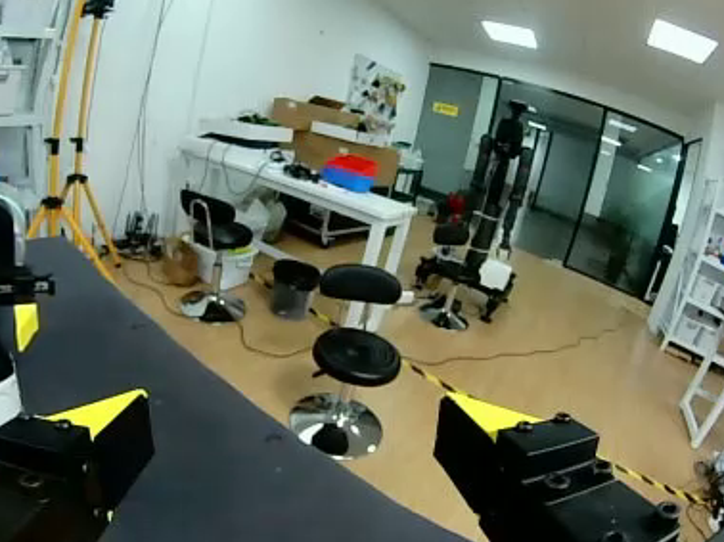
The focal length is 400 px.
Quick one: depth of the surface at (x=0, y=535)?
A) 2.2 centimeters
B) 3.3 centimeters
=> B
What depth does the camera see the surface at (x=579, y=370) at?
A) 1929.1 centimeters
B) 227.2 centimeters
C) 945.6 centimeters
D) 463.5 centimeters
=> B
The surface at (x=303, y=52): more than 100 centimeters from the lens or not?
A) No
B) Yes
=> B
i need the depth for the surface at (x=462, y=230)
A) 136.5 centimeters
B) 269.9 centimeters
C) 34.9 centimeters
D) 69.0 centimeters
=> B
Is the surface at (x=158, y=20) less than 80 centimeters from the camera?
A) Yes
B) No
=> B
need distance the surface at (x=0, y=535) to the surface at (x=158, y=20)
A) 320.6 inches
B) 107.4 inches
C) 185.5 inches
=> B
